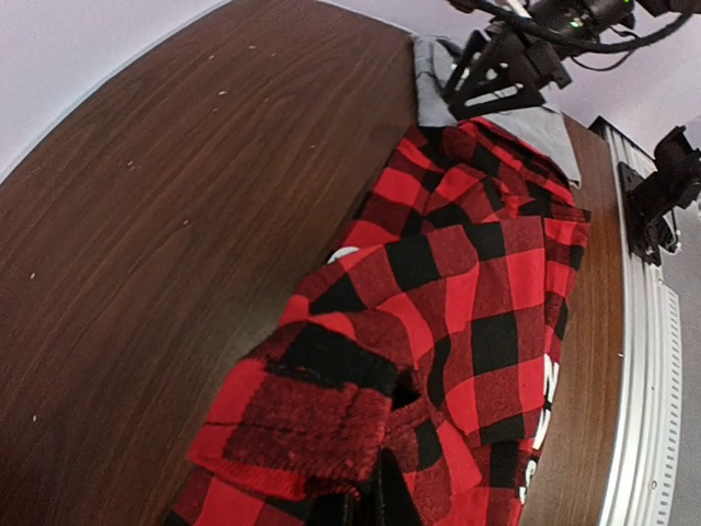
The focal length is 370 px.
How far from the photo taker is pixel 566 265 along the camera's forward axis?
33.1 cm

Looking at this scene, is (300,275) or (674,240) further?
(674,240)

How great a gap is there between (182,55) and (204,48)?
1.26 inches

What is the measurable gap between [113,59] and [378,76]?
0.37 meters

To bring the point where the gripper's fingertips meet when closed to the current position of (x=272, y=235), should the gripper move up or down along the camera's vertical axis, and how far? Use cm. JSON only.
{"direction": "up", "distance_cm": 8.6}

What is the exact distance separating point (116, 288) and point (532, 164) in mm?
439

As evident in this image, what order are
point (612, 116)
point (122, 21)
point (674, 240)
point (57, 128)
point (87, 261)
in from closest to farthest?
1. point (87, 261)
2. point (57, 128)
3. point (122, 21)
4. point (674, 240)
5. point (612, 116)

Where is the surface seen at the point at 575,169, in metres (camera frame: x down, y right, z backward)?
(-0.140, 0.288, -0.422)

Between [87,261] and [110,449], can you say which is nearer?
[110,449]

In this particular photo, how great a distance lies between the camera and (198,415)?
0.750 ft

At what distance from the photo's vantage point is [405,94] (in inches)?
17.11

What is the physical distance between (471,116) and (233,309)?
24.8 centimetres

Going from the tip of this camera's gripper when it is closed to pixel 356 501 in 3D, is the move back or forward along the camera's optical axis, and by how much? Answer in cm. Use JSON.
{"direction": "back", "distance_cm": 2.5}

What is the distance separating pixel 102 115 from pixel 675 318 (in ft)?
2.54

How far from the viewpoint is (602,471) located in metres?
0.27

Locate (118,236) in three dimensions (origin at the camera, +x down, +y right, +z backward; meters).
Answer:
(-0.033, -0.207, -0.270)

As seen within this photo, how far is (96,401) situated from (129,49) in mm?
455

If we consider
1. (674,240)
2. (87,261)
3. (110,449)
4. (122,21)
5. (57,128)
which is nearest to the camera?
(110,449)

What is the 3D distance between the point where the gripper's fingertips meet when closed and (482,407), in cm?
18.1

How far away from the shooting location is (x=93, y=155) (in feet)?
0.98

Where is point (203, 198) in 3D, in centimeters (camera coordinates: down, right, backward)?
(-6.7, -13.9, -30.4)

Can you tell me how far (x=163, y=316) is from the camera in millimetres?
253

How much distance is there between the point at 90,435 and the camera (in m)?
0.20

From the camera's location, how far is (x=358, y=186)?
347 millimetres

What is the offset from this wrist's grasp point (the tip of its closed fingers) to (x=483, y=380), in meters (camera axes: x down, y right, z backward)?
(0.023, 0.087, -0.153)

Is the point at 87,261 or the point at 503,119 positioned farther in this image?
the point at 503,119

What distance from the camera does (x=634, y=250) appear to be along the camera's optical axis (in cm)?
41.1
